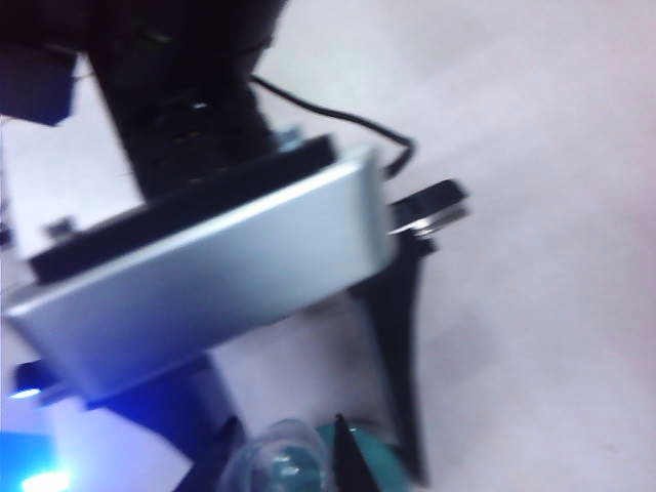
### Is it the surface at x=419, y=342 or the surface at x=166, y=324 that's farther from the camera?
The surface at x=419, y=342

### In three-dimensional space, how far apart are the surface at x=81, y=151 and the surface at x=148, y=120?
Approx. 0.180 meters

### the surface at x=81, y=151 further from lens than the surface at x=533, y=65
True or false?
True

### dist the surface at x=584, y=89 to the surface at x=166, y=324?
Approx. 0.252 meters

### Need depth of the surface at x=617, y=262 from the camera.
Approx. 0.215 meters

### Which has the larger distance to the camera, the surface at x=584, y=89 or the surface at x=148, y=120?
The surface at x=584, y=89

